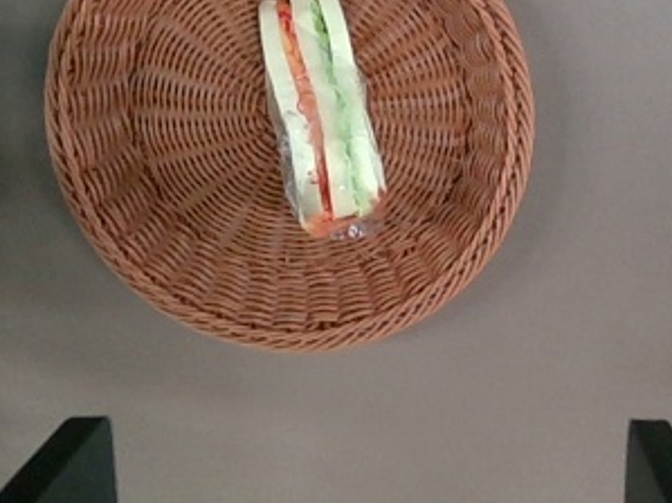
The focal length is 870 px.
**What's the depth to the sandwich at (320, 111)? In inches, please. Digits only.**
19

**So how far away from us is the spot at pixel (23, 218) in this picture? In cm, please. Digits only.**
63

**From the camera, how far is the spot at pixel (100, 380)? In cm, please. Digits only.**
66

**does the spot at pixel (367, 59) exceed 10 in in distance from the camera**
yep

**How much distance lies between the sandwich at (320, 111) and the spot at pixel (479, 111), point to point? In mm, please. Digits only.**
113

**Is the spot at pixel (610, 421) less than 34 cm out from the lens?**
nope

